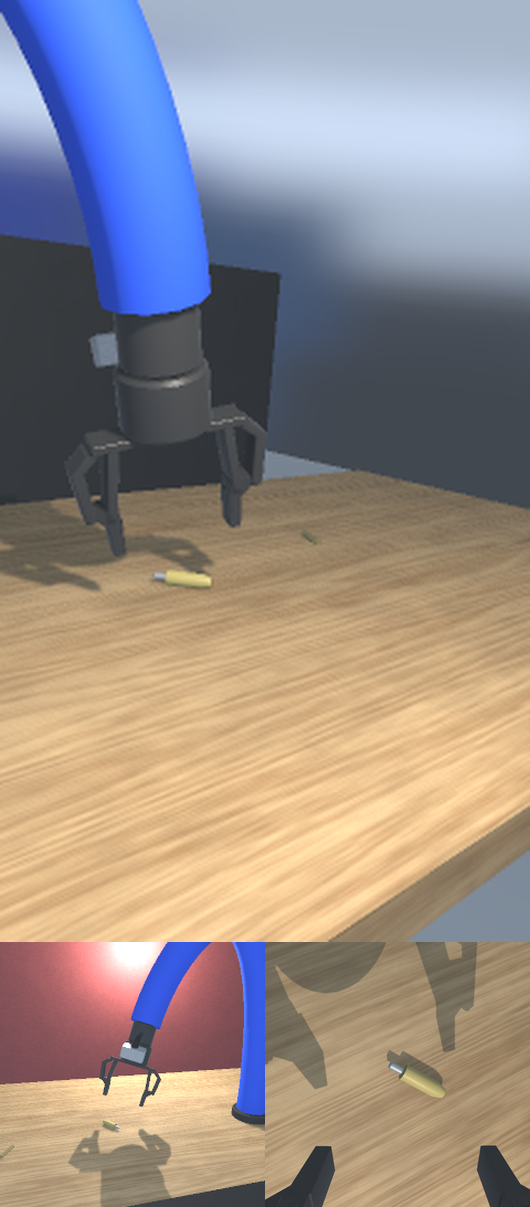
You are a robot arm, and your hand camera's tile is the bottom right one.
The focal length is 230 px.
What's the distance to the plug at <418, 1080> from the camera position?
around 16.4 cm
Which of pixel <516, 1161> and pixel <452, 960> is at the greater distance from the camera?
pixel <516, 1161>
Distance from the plug at <418, 1080> to pixel <297, 1063>?
around 8.2 cm
What's the z-distance of pixel <297, 1063> from the camera?
around 15.8 cm
